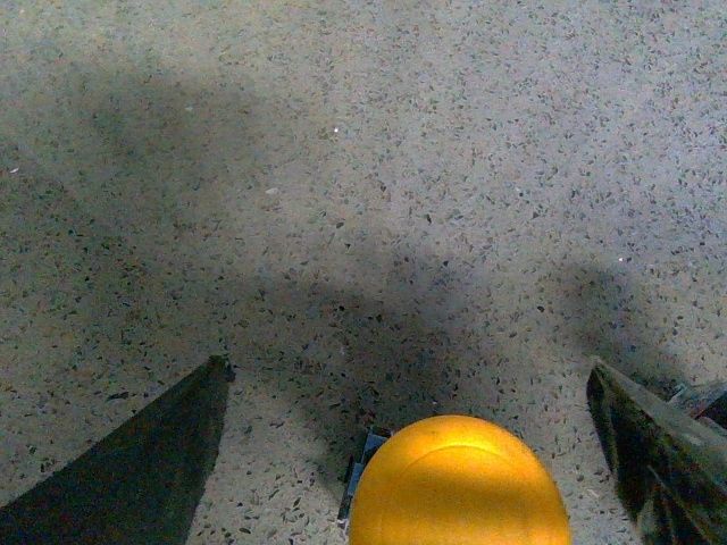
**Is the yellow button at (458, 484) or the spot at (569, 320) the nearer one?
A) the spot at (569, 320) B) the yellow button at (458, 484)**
B

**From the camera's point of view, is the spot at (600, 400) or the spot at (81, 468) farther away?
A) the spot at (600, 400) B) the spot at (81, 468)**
A

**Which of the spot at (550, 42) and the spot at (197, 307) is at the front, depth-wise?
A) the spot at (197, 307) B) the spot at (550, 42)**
A

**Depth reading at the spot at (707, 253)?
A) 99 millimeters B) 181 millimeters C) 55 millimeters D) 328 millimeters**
B

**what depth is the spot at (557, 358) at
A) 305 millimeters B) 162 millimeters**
B

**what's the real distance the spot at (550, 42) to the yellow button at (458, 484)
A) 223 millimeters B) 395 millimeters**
A

